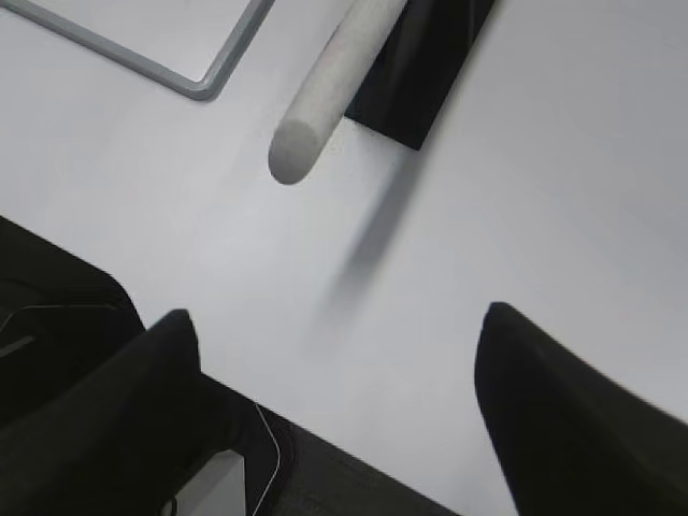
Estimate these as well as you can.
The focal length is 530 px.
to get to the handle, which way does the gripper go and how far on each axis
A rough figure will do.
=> 0cm left; 4cm up; 9cm forward
